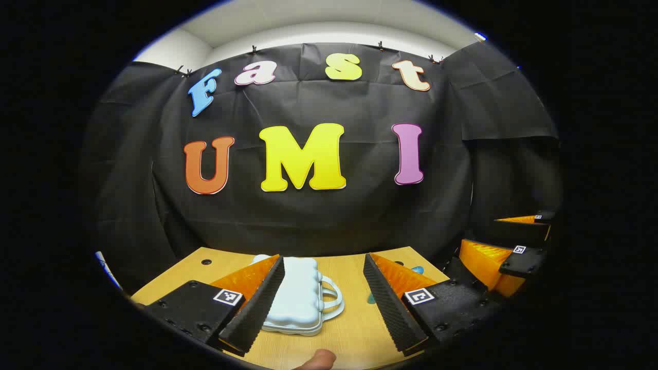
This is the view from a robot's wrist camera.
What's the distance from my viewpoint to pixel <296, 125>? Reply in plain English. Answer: 59.2 centimeters, roughly.
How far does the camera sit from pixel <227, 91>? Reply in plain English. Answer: Roughly 57.5 centimeters.
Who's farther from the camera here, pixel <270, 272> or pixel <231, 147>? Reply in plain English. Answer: Pixel <231, 147> is the farther one.
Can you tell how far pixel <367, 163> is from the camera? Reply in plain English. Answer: It's about 60.4 centimeters away.
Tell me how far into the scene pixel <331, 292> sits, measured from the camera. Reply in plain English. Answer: It's 38.7 centimeters away.
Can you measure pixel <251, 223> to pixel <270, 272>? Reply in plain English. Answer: About 58.1 centimeters, straight-line.
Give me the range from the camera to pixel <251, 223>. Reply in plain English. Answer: Depth: 60.1 centimeters.
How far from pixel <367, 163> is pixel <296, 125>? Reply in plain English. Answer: About 32.3 centimeters apart.
